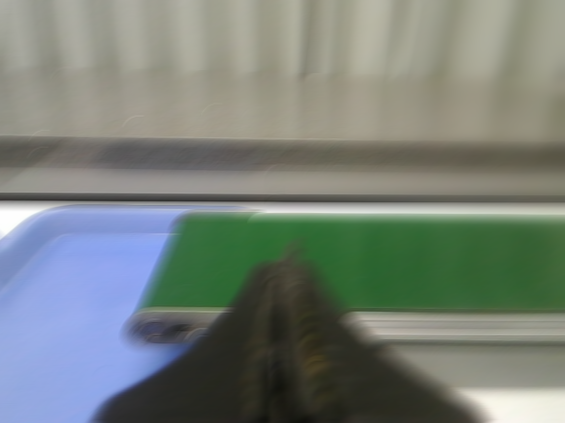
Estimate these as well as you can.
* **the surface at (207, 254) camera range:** 0.371 m
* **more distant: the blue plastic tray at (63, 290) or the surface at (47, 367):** The blue plastic tray at (63, 290)
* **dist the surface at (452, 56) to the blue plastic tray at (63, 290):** 1.071 m
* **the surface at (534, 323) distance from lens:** 0.306 m
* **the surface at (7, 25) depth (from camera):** 1.054 m
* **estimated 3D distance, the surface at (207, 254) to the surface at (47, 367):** 0.146 m
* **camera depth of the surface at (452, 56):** 1.141 m
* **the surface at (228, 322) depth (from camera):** 0.085 m
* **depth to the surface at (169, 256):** 0.368 m
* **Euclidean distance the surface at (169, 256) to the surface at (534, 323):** 0.283 m
